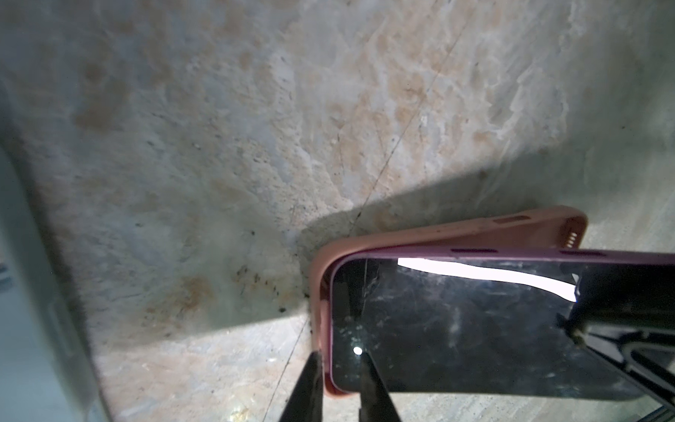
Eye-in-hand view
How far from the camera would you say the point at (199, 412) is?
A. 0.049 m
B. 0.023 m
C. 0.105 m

C

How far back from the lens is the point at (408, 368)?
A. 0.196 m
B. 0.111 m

B

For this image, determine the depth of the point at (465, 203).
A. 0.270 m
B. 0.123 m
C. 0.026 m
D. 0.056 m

B

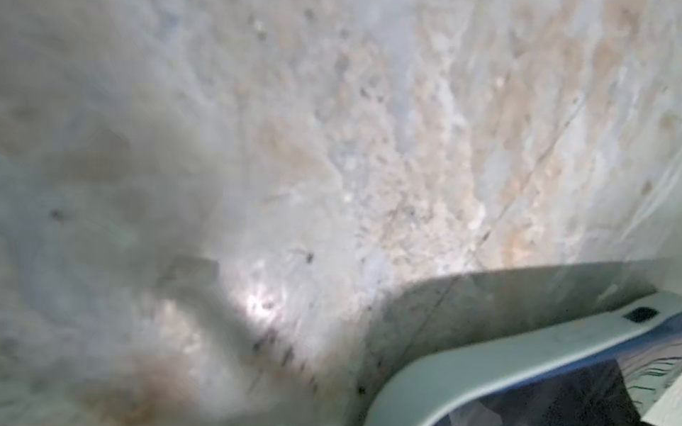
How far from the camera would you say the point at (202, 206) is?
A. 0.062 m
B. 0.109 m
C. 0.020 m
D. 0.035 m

A

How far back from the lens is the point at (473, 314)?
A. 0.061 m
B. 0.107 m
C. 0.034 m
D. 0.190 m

B

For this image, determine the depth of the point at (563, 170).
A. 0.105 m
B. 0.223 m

A

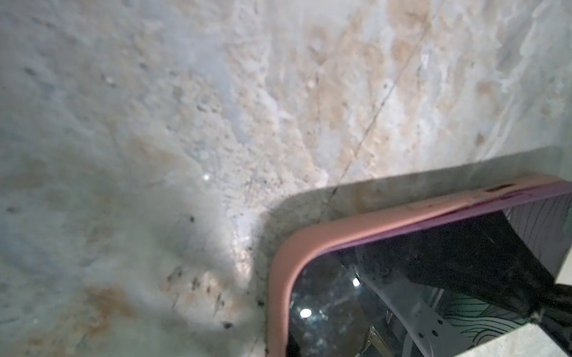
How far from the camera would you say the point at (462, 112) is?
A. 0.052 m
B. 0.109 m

B

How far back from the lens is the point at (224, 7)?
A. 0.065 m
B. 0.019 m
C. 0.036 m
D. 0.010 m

A

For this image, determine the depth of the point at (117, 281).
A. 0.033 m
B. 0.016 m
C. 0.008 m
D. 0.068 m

D

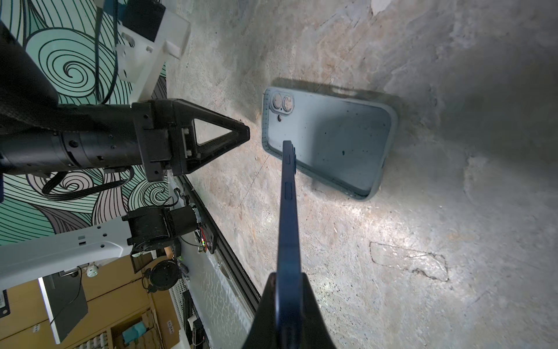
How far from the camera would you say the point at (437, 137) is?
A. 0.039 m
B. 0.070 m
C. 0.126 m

C

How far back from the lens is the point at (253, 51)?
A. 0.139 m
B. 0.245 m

B

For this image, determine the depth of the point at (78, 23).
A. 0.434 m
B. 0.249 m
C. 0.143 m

A

